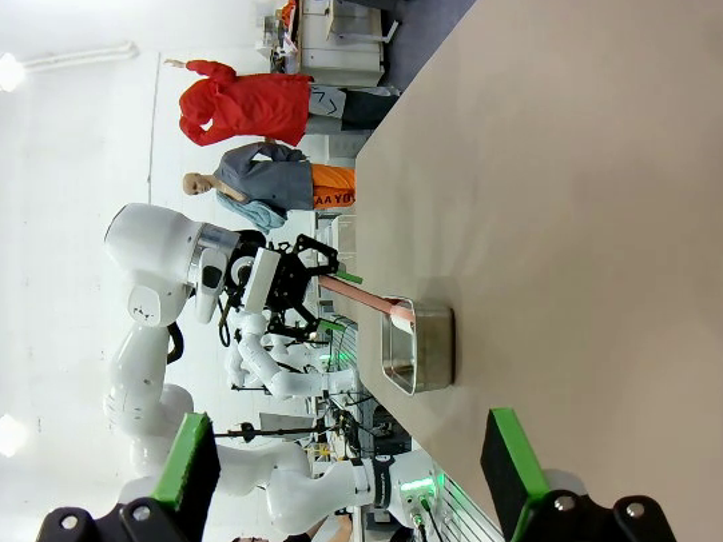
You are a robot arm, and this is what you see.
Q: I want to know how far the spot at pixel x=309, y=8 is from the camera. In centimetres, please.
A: The camera is 409 cm from the spot at pixel x=309, y=8.
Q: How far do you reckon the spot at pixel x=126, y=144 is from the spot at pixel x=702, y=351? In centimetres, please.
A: Roughly 472 cm in a straight line.
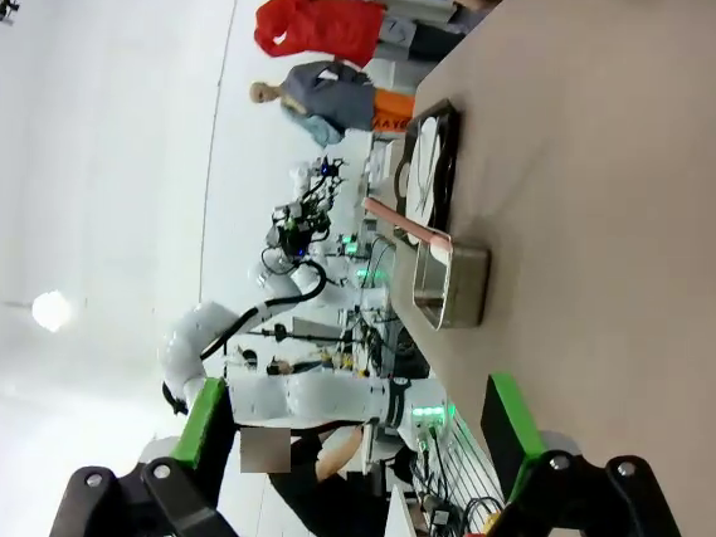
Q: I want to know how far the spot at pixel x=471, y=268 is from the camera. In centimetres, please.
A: The camera is 56 cm from the spot at pixel x=471, y=268.
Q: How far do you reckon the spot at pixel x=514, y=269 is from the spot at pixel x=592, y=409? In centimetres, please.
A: Roughly 21 cm in a straight line.
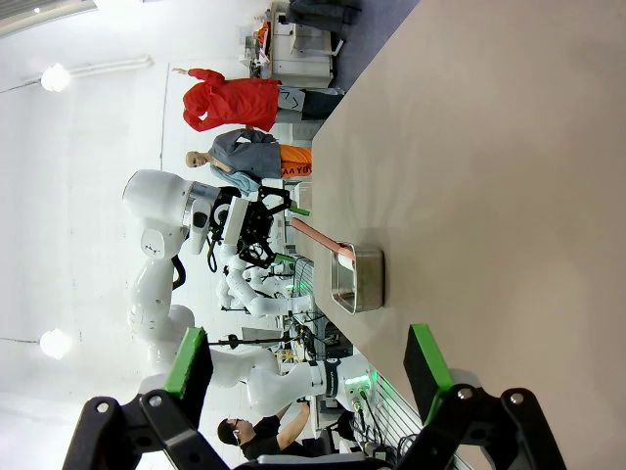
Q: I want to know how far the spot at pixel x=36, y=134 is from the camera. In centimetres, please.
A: The camera is 363 cm from the spot at pixel x=36, y=134.
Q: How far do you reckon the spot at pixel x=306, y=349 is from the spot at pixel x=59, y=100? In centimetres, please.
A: Roughly 460 cm in a straight line.
